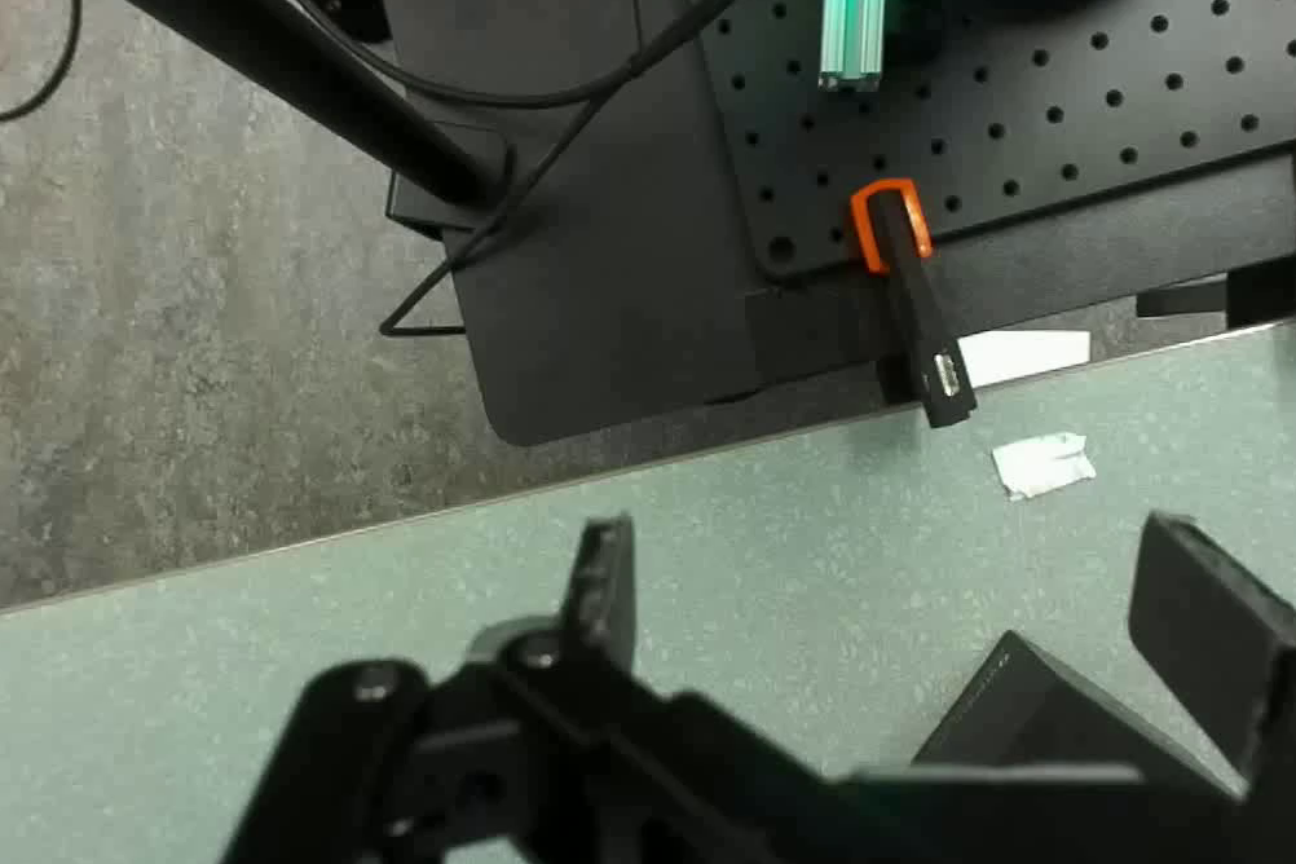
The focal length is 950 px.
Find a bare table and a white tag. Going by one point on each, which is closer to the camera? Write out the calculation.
Bare table: pixel (179, 746), depth: about 49.9 cm
White tag: pixel (1048, 472), depth: about 44.7 cm
Compare the depths: 44.7 < 49.9
Closer: white tag
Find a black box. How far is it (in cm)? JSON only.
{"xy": [979, 705], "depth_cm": 42.6}
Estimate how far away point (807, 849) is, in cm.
7.7
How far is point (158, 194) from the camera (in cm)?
151.9
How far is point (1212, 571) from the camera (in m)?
0.14
